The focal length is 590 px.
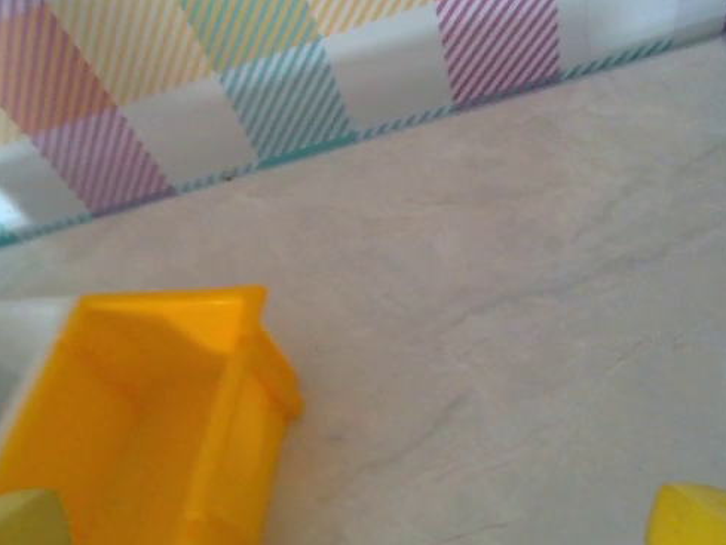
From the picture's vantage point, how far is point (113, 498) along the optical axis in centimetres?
32.7

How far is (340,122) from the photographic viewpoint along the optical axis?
50.2 cm

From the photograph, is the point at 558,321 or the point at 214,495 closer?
the point at 214,495

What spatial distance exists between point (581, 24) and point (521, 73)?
0.054 m

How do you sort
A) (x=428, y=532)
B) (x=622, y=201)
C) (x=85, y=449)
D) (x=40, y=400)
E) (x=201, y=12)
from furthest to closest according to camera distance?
(x=201, y=12), (x=622, y=201), (x=85, y=449), (x=40, y=400), (x=428, y=532)

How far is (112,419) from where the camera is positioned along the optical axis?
1.133 ft

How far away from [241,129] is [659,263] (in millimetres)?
339

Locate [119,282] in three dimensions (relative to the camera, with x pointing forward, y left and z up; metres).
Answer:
(0.454, 0.192, -0.008)

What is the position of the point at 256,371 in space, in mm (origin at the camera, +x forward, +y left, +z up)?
(296, 55, -51)

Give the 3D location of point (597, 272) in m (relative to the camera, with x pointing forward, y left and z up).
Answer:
(0.340, -0.135, 0.000)

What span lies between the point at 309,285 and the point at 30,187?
1.010 feet

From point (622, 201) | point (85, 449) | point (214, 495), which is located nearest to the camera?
point (214, 495)

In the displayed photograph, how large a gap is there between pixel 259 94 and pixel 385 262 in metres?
0.190

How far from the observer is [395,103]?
493mm

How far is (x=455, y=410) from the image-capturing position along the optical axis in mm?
309

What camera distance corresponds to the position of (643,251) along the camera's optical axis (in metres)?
0.341

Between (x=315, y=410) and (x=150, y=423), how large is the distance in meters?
0.109

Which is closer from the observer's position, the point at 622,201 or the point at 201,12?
the point at 622,201

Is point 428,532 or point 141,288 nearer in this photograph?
point 428,532

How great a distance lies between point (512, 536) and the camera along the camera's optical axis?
0.262 meters

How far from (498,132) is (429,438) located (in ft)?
0.808

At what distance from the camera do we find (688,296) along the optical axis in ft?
1.034

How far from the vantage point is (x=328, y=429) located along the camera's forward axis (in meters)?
0.322
